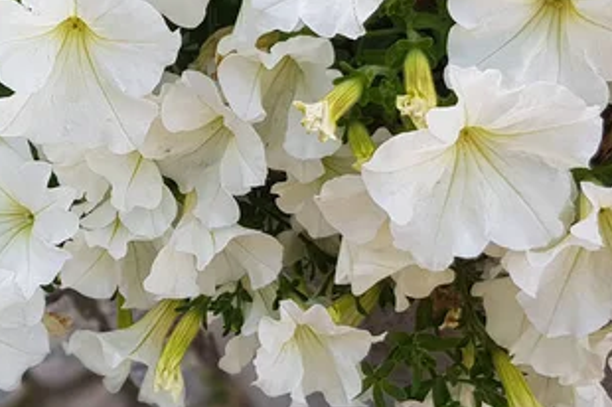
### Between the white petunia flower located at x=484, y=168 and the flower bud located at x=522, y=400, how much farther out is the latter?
0.081 metres

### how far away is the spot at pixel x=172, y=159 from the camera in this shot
0.559 metres

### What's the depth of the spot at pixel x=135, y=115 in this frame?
0.524 metres

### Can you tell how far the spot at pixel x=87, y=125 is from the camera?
0.522 metres

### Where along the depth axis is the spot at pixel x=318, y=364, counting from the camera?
0.585 metres

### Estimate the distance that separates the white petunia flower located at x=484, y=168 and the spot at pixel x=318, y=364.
0.112 metres

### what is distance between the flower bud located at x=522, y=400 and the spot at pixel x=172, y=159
0.145 metres

